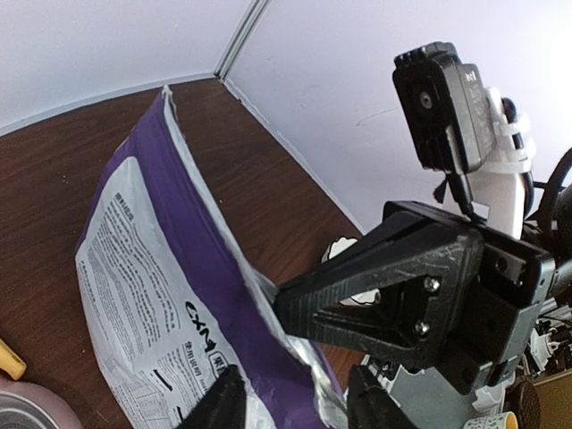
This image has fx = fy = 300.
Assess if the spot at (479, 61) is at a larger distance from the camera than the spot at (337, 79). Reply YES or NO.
NO
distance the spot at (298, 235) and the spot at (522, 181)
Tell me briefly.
It's about 0.484 m.
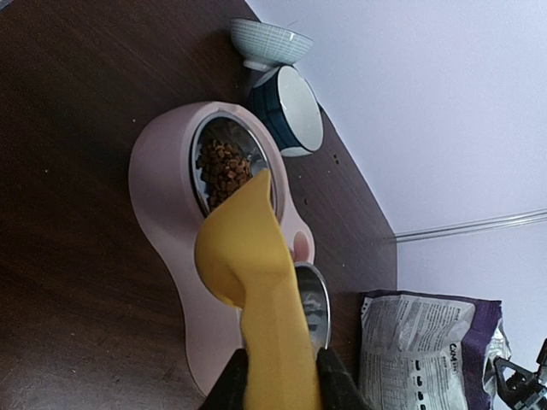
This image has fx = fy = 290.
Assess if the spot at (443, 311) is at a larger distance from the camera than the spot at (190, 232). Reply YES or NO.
YES
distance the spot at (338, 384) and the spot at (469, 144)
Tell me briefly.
It's about 0.753 m.
